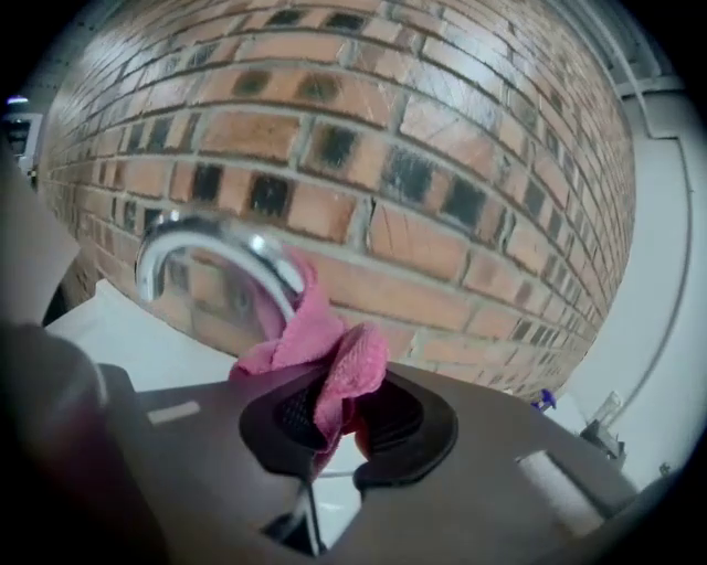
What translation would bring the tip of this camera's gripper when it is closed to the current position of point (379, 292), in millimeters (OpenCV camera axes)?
(34, -38, 69)

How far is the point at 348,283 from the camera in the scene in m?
0.169

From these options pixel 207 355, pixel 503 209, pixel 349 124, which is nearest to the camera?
pixel 349 124

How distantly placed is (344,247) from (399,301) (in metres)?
0.085

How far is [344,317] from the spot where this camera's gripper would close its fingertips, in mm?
79

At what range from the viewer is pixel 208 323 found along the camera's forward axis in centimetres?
18.1

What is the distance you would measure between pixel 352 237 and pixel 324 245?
0.028m

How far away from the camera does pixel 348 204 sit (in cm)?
14.3

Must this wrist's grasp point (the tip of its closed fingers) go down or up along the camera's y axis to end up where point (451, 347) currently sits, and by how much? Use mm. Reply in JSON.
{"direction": "down", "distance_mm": 46}

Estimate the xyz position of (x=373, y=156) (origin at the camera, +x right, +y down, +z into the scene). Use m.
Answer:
(0.017, -0.109, 0.128)

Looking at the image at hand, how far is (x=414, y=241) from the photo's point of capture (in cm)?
15.7

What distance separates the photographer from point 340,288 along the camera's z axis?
0.171 meters

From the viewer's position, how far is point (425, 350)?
21.1 centimetres

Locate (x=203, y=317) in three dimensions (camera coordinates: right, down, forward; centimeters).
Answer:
(-20.3, 5.2, 17.8)

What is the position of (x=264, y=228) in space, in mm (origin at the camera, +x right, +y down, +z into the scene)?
(-86, -48, 146)

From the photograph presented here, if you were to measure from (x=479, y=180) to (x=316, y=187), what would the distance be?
0.547ft

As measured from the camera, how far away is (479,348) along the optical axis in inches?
8.65

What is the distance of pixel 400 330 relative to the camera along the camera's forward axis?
0.640 feet

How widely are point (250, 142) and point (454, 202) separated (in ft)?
0.678

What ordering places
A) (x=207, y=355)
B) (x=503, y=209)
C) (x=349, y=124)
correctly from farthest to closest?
(x=207, y=355) → (x=503, y=209) → (x=349, y=124)

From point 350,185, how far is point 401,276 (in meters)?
0.101

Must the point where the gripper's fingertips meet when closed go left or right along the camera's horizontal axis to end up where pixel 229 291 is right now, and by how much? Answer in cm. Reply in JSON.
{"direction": "left", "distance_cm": 13.8}

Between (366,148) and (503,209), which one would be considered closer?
(366,148)

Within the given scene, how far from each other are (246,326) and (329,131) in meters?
0.230

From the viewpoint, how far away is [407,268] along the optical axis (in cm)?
16.6

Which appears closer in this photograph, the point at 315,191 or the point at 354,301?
the point at 315,191

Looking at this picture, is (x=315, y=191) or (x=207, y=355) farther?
(x=207, y=355)
